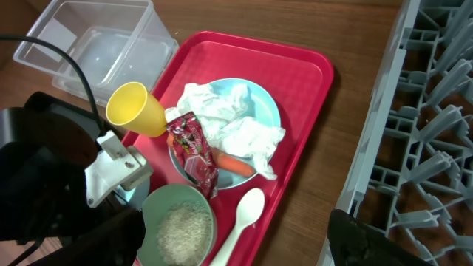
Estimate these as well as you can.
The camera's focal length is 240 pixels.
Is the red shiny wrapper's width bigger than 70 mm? no
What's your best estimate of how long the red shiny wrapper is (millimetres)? 122 mm
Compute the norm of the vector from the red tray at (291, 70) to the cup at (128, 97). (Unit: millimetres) 275 mm
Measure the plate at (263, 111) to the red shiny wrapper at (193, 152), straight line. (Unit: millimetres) 123 mm
